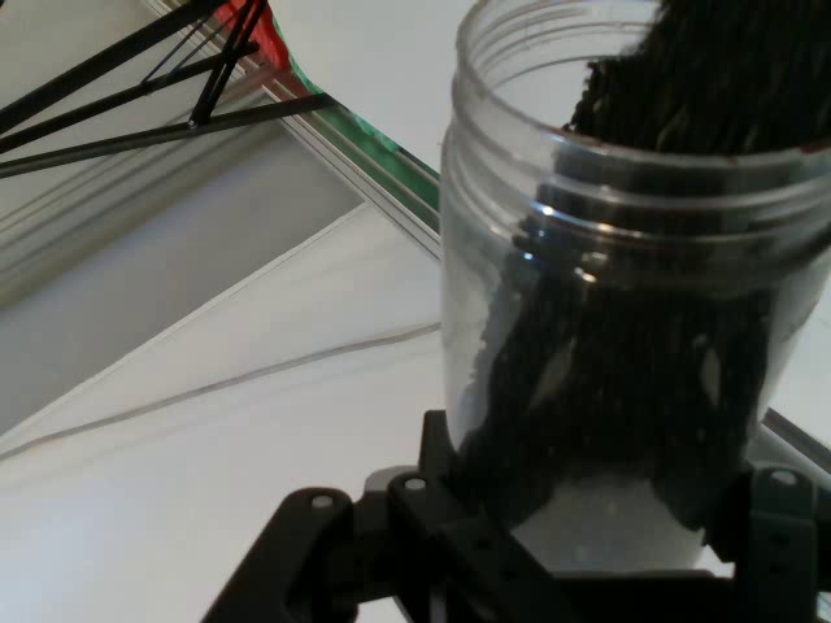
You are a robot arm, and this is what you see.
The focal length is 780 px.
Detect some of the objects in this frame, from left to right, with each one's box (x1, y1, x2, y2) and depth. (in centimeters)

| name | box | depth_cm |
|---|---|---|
| black metal frame | [0, 0, 334, 179] | 94.5 |
| red cloth | [216, 0, 290, 69] | 107.5 |

